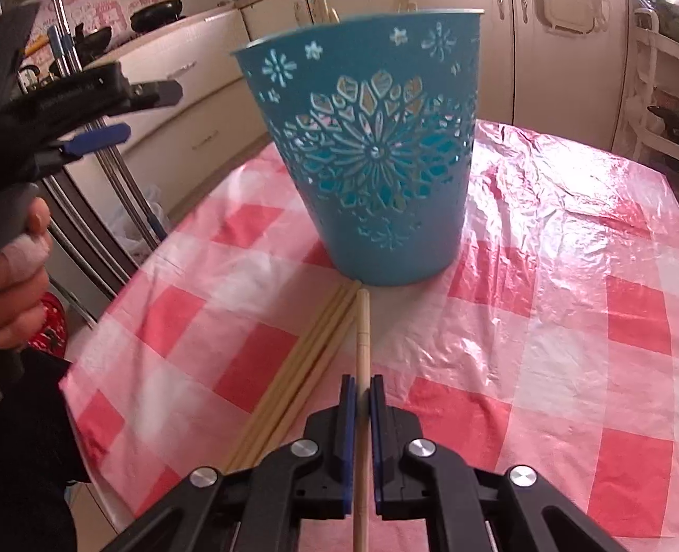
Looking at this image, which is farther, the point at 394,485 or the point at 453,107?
the point at 453,107

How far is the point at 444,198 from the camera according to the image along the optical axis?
0.158m

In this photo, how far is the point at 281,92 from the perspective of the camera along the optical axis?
0.381 ft

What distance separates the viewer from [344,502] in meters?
0.064

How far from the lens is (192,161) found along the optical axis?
1.179 metres

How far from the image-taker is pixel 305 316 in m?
0.206

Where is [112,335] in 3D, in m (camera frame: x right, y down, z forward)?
(-0.206, 0.047, 0.235)

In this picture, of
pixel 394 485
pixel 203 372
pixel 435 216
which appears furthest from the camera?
pixel 203 372

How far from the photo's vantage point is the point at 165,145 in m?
1.037

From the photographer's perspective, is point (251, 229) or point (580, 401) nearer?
point (580, 401)

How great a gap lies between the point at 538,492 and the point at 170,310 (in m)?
0.265

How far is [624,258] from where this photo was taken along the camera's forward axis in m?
0.172

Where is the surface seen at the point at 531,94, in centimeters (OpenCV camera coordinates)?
(60.4, -61.4, 79.5)

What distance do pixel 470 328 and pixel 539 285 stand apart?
0.060 m

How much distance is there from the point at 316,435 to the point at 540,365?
12.9 cm

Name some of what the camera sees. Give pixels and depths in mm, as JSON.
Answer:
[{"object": "basket", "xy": [374, 165], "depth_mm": 136}]

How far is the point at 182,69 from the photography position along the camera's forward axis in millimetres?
937

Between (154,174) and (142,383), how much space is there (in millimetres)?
1122
